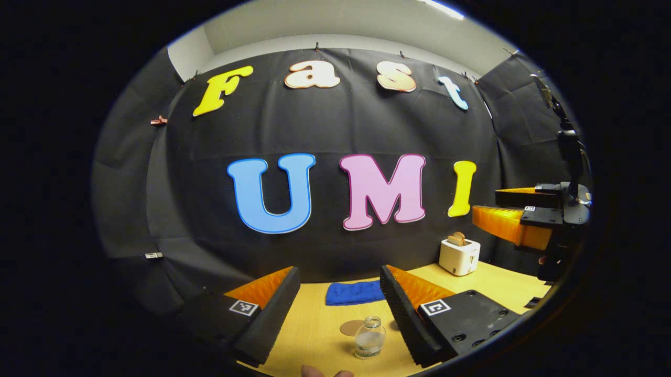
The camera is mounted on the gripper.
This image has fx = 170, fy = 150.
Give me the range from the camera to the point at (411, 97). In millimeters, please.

615 mm.

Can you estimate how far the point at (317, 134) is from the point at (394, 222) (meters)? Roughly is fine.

0.50 m.

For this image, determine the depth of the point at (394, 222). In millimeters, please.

659 mm.

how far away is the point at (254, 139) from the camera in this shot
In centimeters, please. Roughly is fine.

56 cm.

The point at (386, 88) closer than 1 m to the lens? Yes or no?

Yes.

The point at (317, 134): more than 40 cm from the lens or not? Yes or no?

Yes.

